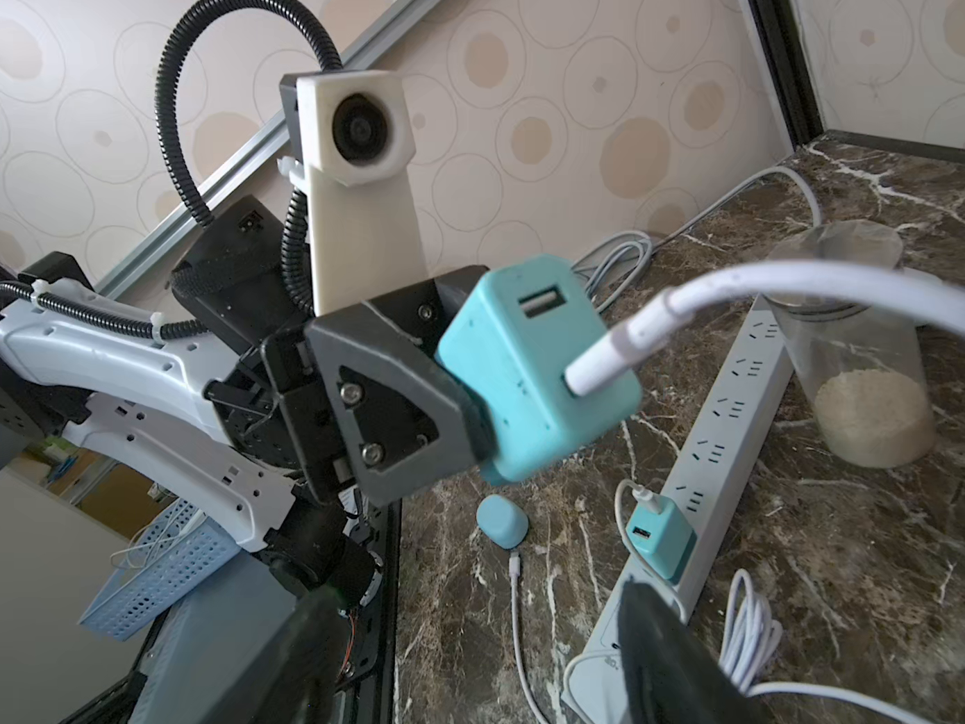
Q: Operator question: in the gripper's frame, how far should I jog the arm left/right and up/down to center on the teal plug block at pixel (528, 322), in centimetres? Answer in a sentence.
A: Move the gripper 1.0 cm to the right and 4.8 cm up.
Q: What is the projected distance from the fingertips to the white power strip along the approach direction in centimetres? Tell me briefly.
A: Roughly 22.8 cm ahead of the tips.
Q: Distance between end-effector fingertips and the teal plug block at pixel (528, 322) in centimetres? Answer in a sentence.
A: It's 5.6 cm.
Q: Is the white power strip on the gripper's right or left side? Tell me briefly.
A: Right, no doubt.
